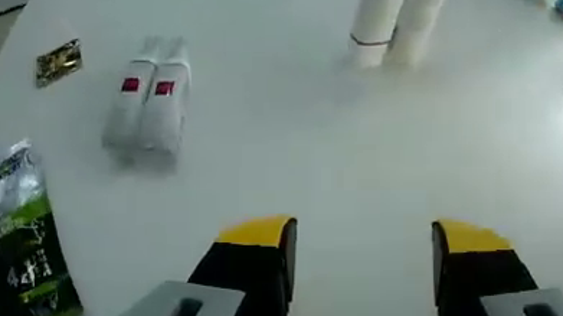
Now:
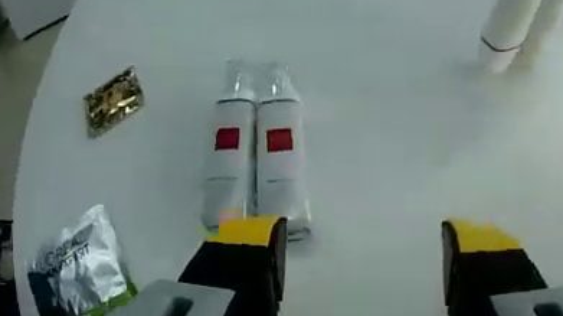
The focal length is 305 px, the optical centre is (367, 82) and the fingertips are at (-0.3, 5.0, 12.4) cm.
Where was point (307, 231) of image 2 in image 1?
[170, 153]
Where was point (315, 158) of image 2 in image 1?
[193, 112]
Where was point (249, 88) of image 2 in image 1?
[156, 55]
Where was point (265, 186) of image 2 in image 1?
[147, 118]
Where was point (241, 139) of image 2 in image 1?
[139, 86]
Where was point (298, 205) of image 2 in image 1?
[165, 131]
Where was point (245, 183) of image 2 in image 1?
[134, 115]
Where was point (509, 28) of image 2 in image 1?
[373, 24]
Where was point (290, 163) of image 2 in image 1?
[166, 103]
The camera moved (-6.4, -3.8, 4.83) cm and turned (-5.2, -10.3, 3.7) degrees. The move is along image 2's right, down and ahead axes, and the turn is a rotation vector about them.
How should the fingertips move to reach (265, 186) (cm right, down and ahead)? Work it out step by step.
In image 1: (147, 118)
Lens distortion: large, but it mostly cancels out here
Corrected for the turn = (147, 118) rotated by (5.2, 10.3, -3.7) degrees = (224, 99)
Disparity in y = 99 - 186 = -87 px
Pixels from centre = 99 - 82 = 17 px
Depth = (focal length · move down - pixels from centre · move ahead) / disparity = (305 · (-3.8) - 17 · 4.83) / (-87) = (-1159 - 82.11) / (-87) = -1241.11 / (-87) = 14.3 cm
Right of the camera ≈ -5.2 cm
Down from the camera ≈ 5.3 cm
From the fingertips = (right, down, depth) - fingertips = (-5.2, 5.3, 14.3) - (-0.3, 5.0, 12.4) = (-4.9, 0.3, 1.9) cm
Would closing now pinch that exact spot? no
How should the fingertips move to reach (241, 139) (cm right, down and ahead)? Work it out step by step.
In image 1: (139, 86)
Lens distortion: large, but it mostly cancels out here
Corrected for the turn = (139, 86) rotated by (5.2, 10.3, -3.7) degrees = (215, 71)
Disparity in y = 71 - 139 = -68 px
Pixels from centre = 71 - 82 = -11 px
Depth = (focal length · move down - pixels from centre · move ahead) / disparity = (305 · (-3.8) - (-11) · 4.83) / (-68) = (-1159 - (-53.13)) / (-68) = -1105.87 / (-68) = 16.3 cm
Right of the camera ≈ -7.3 cm
Down from the camera ≈ 3.2 cm
From the fingertips = (right, down, depth) - fingertips = (-7.3, 3.2, 16.3) - (-0.3, 5.0, 12.4) = (-7.0, -1.8, 3.9) cm
Would closing now pinch that exact spot? no
